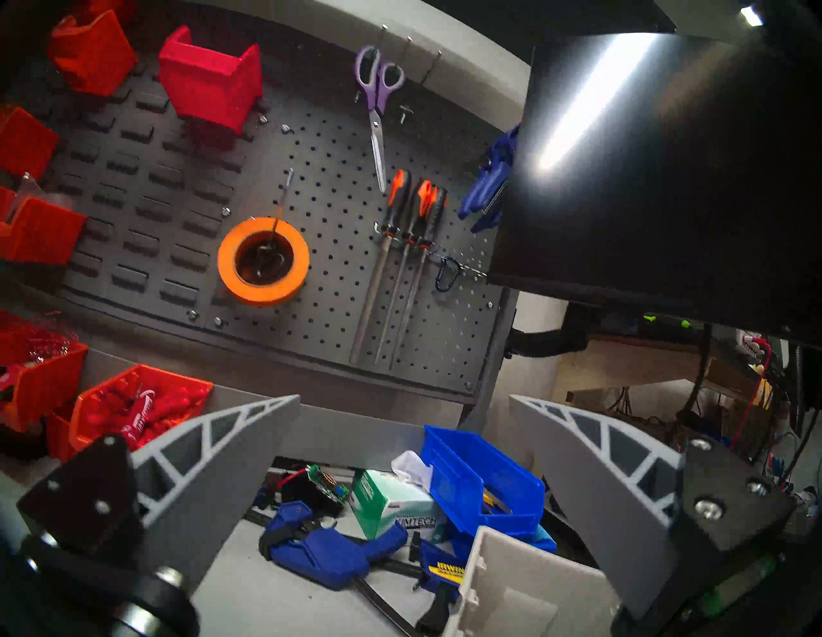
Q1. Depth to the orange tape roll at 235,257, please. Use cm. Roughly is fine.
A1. 38 cm

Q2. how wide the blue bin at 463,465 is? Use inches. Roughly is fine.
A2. 6 in

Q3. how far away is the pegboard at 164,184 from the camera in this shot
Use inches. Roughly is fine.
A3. 15 in

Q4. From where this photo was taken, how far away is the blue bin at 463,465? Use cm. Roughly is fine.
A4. 38 cm

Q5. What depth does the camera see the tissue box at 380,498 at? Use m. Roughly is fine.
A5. 0.41 m

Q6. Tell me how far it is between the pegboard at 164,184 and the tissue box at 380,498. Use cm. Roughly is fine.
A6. 53 cm

